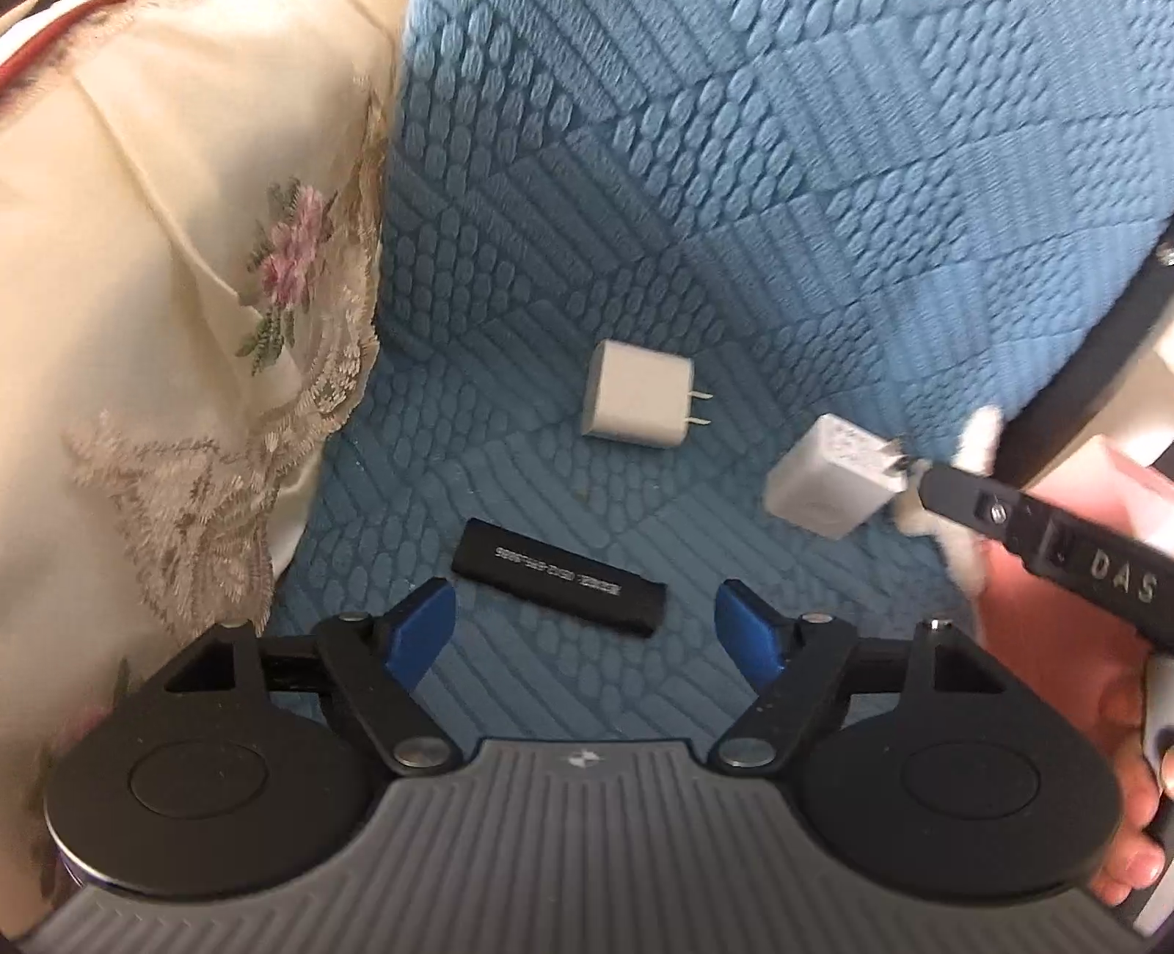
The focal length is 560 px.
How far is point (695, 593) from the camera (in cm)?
20.5
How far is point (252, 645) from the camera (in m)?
0.078
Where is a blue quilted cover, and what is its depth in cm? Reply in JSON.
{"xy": [878, 213], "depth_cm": 16.2}
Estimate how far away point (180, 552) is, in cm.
9.1
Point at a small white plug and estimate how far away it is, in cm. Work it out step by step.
Location: (642, 392)
Opposite edges: (587, 386), (691, 403)
Apparent size = √((691 − 587)² + (403 − 386)²) = 105 px
Real size ≈ 4.1 cm
Distance = focal length × real size ÷ apparent size = 560 × 4.1 ÷ 105 = 21.9 cm
